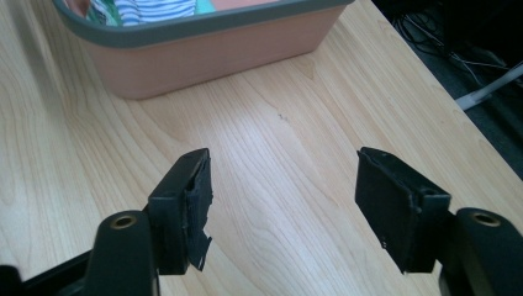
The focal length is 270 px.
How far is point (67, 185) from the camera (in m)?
0.204
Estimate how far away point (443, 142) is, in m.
0.324
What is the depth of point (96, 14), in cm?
25.0
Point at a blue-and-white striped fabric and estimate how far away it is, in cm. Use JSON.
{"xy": [137, 15], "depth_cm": 23.9}
